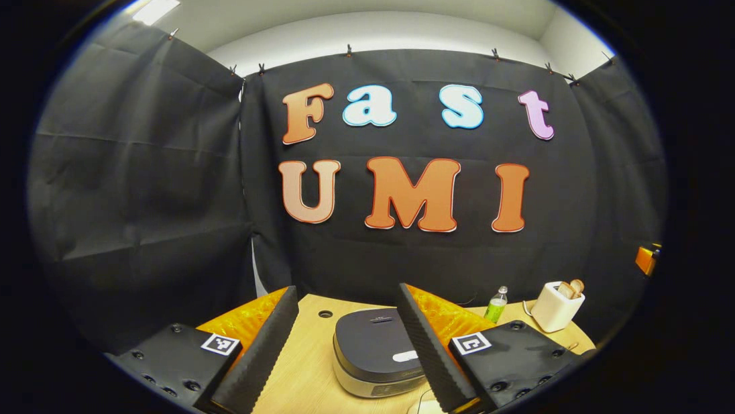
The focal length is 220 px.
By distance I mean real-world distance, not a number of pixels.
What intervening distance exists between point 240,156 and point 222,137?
6.62 inches

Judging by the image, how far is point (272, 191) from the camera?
3.338ft

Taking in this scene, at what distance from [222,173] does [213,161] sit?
3.50 inches

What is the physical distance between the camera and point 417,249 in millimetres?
822

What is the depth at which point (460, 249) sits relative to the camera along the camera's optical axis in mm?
784

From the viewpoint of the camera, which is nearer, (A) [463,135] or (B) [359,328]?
(B) [359,328]

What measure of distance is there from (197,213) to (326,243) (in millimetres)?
588

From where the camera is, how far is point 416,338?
100mm

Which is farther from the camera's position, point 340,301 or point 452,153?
point 340,301

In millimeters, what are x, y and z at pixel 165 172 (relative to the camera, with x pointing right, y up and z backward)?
(-741, 137, -521)

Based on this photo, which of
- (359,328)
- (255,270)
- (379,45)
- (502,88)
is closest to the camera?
(359,328)

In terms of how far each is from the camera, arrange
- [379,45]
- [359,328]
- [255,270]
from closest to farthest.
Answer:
[359,328], [379,45], [255,270]

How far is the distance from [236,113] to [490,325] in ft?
4.327

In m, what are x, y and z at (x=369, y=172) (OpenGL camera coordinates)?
(0.011, 0.156, -0.838)

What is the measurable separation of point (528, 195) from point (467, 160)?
32.5 centimetres

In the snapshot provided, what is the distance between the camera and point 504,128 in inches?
27.73

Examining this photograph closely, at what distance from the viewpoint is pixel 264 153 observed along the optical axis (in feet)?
3.249

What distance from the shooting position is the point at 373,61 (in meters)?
0.799

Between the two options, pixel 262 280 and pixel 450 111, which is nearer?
pixel 450 111

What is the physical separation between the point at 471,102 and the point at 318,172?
0.751 metres

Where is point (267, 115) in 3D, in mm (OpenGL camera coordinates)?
(-517, 543, -941)

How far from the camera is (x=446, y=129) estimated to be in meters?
0.761

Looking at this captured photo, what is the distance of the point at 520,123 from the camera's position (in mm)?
683
